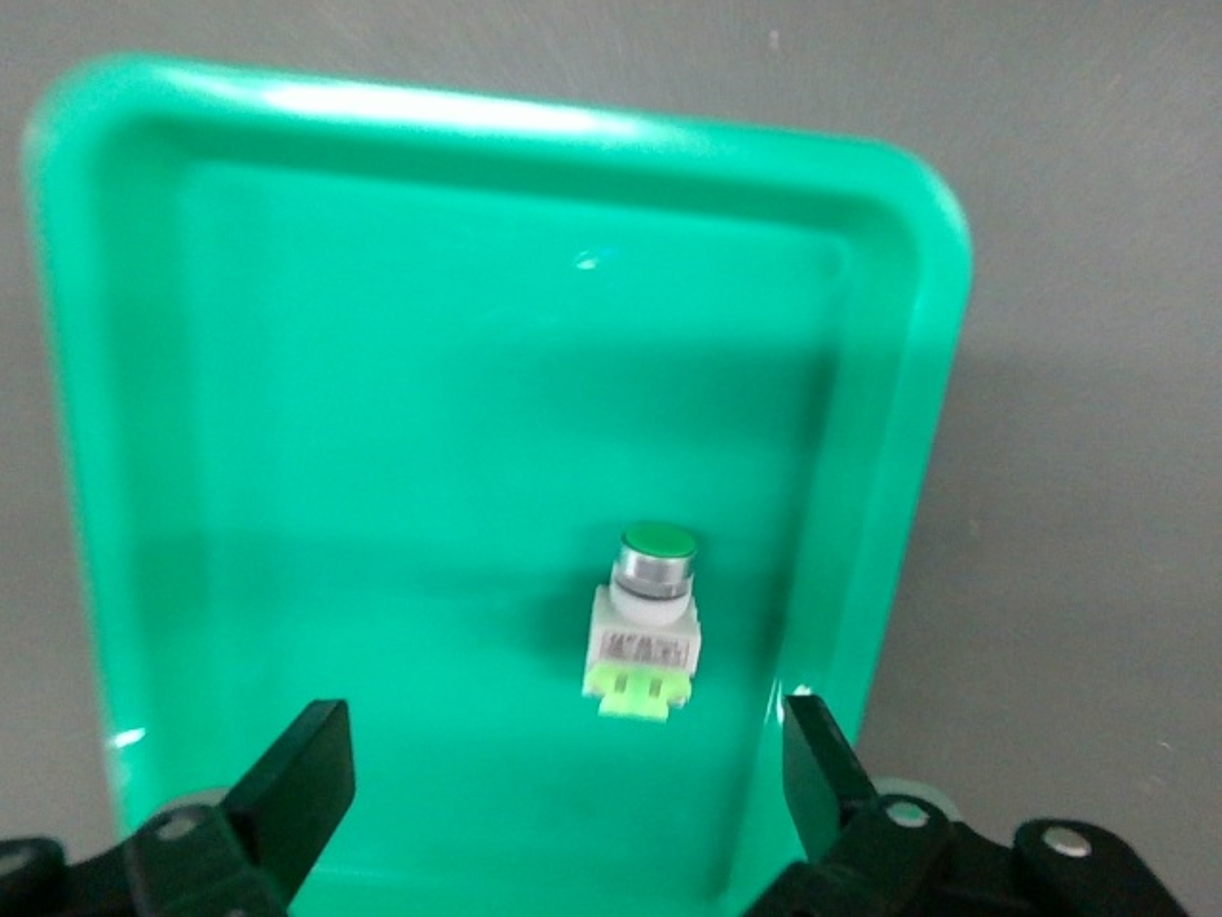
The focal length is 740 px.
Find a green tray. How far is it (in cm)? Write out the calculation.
Position in the image: (396, 342)
Edges: (70, 467), (899, 564)
Apparent size = √((899 - 70)² + (564 - 467)²) = 835 px
Actual size ≈ 26.2 cm
Distance from the camera = focal length · actual size / apparent size = 740 · 26.2 / 835 = 23.2 cm
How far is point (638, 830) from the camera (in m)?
0.310
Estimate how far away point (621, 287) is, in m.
0.239
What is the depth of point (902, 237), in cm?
20.9
